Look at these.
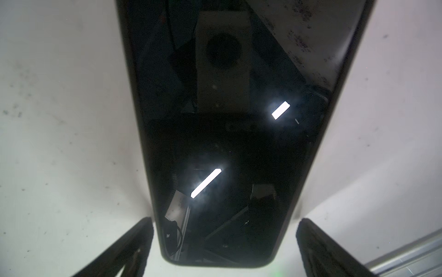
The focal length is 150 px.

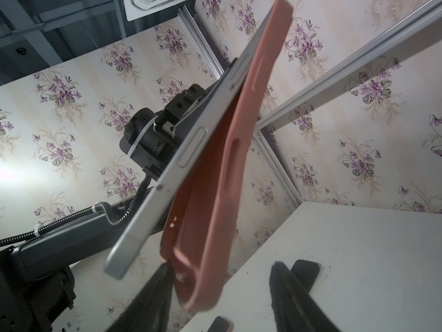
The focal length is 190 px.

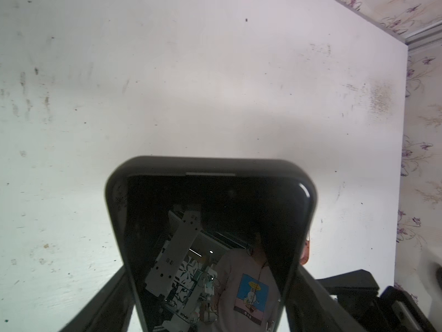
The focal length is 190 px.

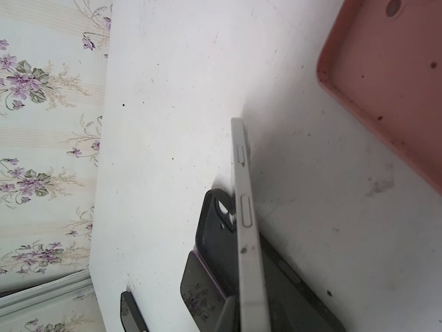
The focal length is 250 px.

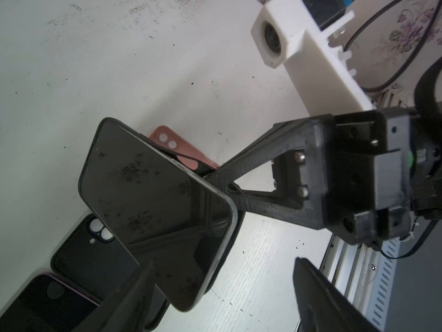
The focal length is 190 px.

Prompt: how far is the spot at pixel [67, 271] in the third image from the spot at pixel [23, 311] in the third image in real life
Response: approx. 5 centimeters

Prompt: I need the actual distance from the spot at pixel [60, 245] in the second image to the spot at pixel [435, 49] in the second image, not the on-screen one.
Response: approx. 70 centimeters

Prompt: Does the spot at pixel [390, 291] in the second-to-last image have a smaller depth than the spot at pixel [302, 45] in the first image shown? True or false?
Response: false

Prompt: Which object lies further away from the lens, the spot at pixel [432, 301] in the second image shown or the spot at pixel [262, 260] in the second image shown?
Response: the spot at pixel [262, 260] in the second image shown

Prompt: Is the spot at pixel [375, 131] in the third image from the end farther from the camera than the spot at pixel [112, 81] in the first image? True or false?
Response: true

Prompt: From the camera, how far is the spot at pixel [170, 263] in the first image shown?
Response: approx. 11 centimeters

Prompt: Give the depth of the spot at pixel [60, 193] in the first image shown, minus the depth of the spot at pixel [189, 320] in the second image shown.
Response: -59 centimeters

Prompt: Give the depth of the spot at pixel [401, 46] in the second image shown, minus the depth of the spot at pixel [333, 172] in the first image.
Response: 30 centimeters

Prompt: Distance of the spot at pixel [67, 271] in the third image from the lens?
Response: approx. 20 centimeters

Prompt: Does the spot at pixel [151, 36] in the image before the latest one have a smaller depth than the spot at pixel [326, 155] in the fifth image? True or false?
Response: false

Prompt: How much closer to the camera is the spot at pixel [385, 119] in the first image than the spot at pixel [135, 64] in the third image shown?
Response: 15 centimeters

